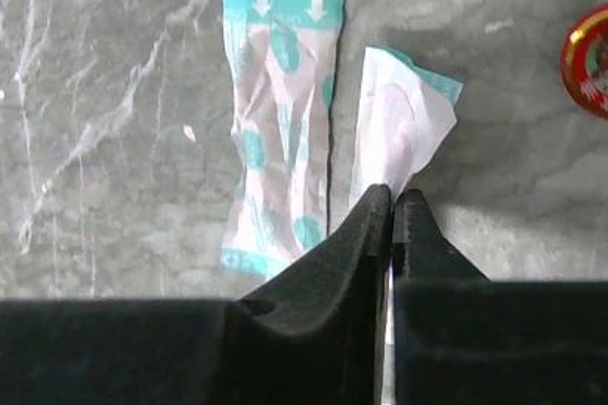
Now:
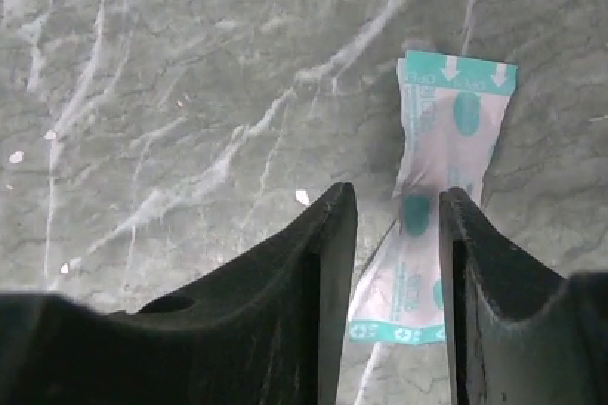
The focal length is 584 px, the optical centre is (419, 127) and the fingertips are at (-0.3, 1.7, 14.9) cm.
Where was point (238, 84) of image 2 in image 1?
[127, 29]
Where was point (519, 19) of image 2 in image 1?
out of view
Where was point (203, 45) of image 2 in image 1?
out of view
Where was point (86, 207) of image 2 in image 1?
[48, 137]
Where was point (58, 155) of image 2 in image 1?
[24, 93]
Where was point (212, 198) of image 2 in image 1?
[126, 132]
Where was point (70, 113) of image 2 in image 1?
[25, 58]
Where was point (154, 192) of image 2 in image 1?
[88, 126]
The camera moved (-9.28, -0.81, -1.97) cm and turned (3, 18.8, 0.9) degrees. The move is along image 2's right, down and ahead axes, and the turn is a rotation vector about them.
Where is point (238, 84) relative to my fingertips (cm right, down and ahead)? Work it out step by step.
In image 1: (127, 29)
Lens distortion: small
Without the rotation = (127, 29) rotated by (-3, -18.8, -0.9) degrees = (-170, 46)
Parallax in x = -170 − 238 = -408 px
Pixels from centre = -170 − 419 = -589 px
Depth = (focal length × move right − pixels from centre × move ahead) ÷ parallax = (584 × (-9.28) − (-589) × (-1.97)) ÷ (-408) = (-5419.52 − 1160.33) ÷ (-408) = -6579.85 ÷ (-408) = 16.1 cm
Right of the camera = (x − centre x) × depth ÷ focal length = (238 − 419) × 16.1 ÷ 584 = -5.0 cm
Down from the camera = (y − centre y) × depth ÷ focal length = (84 − 127) × 16.1 ÷ 584 = -1.2 cm
From the fingertips = (right, down, depth) − fingertips = (-5.0, -1.2, 16.1) − (-0.3, 1.7, 14.9) = (-4.7, -2.9, 1.2) cm
If I closed now, would that point be between the fingertips? no
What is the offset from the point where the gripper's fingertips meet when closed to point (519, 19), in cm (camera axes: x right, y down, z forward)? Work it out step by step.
In image 1: out of view, so can't triangulate
Depth ≈ 15.2 cm
Right of the camera = (x − centre x) × depth ÷ focal length = (519 − 419) × 15.2 ÷ 584 = 2.6 cm
Down from the camera = (y − centre y) × depth ÷ focal length = (19 − 127) × 15.2 ÷ 584 = -2.8 cm
From the fingertips = (right, down, depth) − fingertips = (2.6, -2.8, 15.2) − (-0.3, 1.7, 14.9) = (2.9, -4.5, 0.3) cm
If I closed now, would that point be between the fingertips? no
